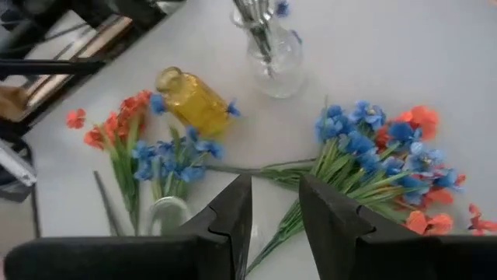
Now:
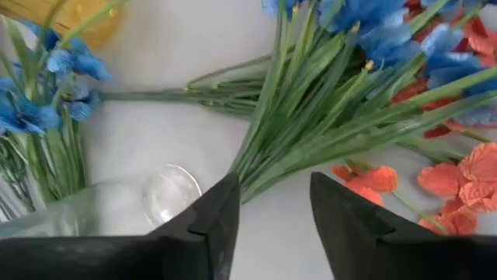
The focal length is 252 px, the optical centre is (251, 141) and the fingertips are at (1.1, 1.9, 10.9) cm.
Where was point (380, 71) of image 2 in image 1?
[367, 173]
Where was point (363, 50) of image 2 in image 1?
[359, 162]
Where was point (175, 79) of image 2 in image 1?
[254, 164]
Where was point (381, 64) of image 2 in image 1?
[367, 170]
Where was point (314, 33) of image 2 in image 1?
[336, 152]
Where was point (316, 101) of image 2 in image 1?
[335, 183]
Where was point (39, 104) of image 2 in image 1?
[184, 165]
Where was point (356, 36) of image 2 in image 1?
[354, 156]
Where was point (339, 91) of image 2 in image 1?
[346, 181]
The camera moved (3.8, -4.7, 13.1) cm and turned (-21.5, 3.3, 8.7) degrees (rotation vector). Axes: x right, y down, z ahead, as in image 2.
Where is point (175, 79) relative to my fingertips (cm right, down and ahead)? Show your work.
In image 1: (254, 164)
Lens distortion: small
With the camera's turn undone = (254, 164) rotated by (21.5, -3.3, -8.7) degrees = (235, 68)
Disparity in x = 235 - 175 = 60 px
Pixels from centre = 235 - 251 = -16 px
Depth = (focal length × move right - pixels from centre × move ahead) / disparity = (252 × 3.8 - (-16) × 13.1) / 60 = (957.6 - (-209.6)) / 60 = 1167.2 / 60 = 19.5 cm
Right of the camera = (x - centre x) × depth / focal length = (175 - 251) × 19.5 / 252 = -5.9 cm
Down from the camera = (y - centre y) × depth / focal length = (79 - 141) × 19.5 / 252 = -4.8 cm
From the fingertips = (right, down, depth) - fingertips = (-5.9, -4.8, 19.5) - (1.1, 1.9, 10.9) = (-7.0, -6.7, 8.6) cm
Would the fingertips close on that exact spot? no
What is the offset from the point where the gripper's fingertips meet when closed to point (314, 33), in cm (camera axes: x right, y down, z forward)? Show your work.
In image 1: (336, 152)
Lens distortion: small
With the camera's turn undone = (336, 152) rotated by (21.5, -3.3, -8.7) degrees = (318, 42)
Disparity in y = 42 - 33 = 9 px, too small to triangulate
Estimated depth ≈ 13.3 cm
Right of the camera = (x - centre x) × depth / focal length = (314 - 251) × 13.3 / 252 = 3.3 cm
Down from the camera = (y - centre y) × depth / focal length = (33 - 141) × 13.3 / 252 = -5.7 cm
From the fingertips = (right, down, depth) - fingertips = (3.3, -5.7, 13.3) - (1.1, 1.9, 10.9) = (2.2, -7.6, 2.4) cm
Would the fingertips close on that exact spot? no
